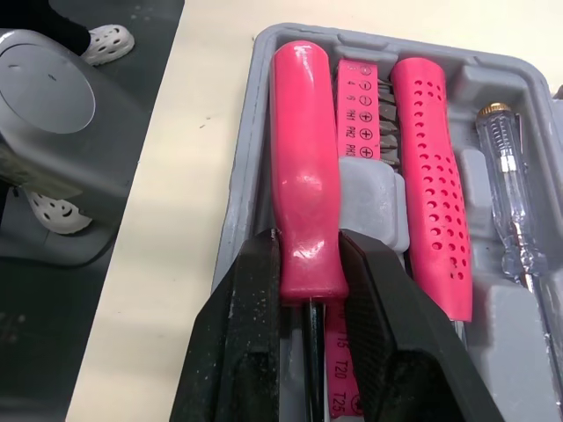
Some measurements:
Q: How wide do my fingers need to spread to hold the pink handle near column 305, row 179? Reply in plain English.
A: Best guess: 2.0 cm.
Q: Between the screwdriver near column 524, row 264 and the grey plastic tool case near column 505, row 338, how far is it? Reply in plain English.
A: 2.9 cm
